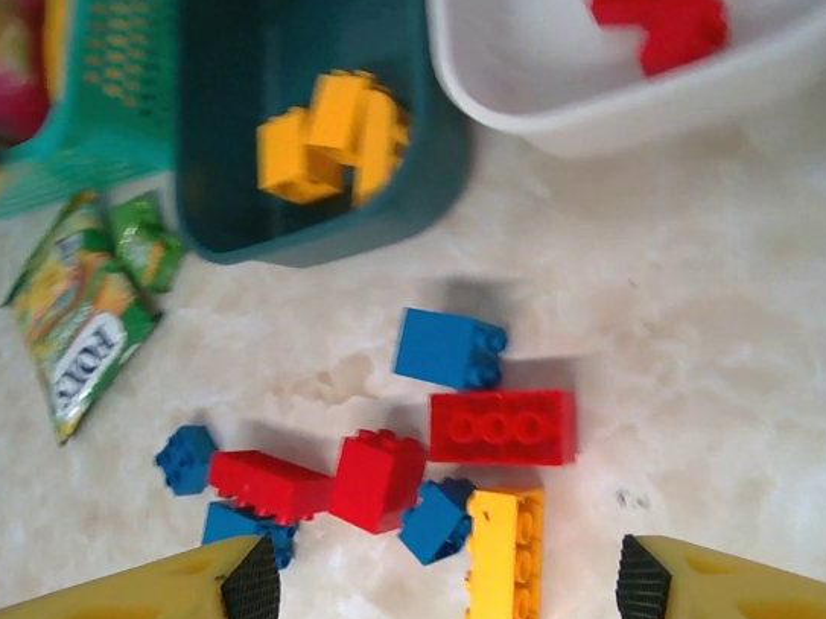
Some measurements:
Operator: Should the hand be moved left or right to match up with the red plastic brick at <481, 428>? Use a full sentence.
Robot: From the hand's current position, the red plastic brick at <481, 428> is to the right.
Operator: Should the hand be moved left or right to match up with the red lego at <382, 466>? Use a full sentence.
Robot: From the hand's current position, the red lego at <382, 466> is to the left.
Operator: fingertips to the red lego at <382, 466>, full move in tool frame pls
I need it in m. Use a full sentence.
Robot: The TCP reaches the red lego at <382, 466> after a tool-frame translation of 0.03 m left, 0.10 m down and 0.16 m forward.
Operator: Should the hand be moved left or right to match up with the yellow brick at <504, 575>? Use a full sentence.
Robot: From the hand's current position, the yellow brick at <504, 575> is to the right.
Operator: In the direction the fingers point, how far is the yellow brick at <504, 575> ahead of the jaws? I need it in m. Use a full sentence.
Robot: Looking down the gripper's axis, the fingertips are behind the yellow brick at <504, 575> by 0.11 m.
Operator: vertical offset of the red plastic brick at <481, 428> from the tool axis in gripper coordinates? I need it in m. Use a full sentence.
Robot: The up/down offset of the red plastic brick at <481, 428> from the tool axis, in the gripper frame, is 0.08 m down.
